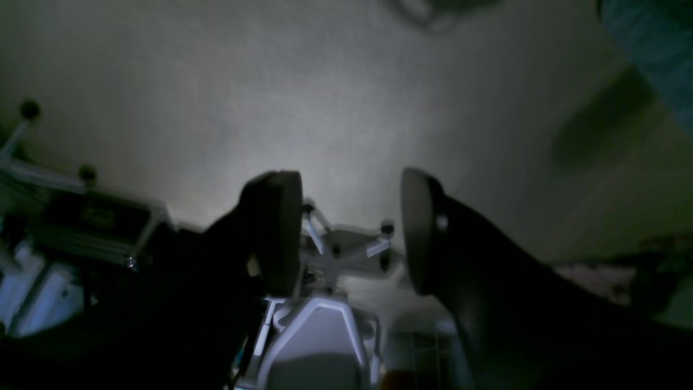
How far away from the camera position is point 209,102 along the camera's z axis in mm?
239

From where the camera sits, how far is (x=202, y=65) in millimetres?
216

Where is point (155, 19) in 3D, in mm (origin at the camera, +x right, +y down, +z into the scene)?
(-127, -116, 194)

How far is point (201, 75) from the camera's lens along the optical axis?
221mm

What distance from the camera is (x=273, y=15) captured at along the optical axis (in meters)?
0.186

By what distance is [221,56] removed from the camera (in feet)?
0.685

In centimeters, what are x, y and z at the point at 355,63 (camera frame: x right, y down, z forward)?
(0.5, -9.1, 20.4)

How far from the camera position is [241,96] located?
0.761 ft

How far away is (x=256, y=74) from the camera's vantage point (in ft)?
0.713

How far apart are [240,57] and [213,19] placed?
2.7cm

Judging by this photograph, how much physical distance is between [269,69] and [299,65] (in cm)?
2.3

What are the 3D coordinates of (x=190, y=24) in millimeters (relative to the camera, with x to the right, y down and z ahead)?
(-103, -113, 194)

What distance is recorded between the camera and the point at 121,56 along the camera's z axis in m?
0.215

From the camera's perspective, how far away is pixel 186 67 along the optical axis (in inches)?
8.57

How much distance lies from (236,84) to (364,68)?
0.098 meters
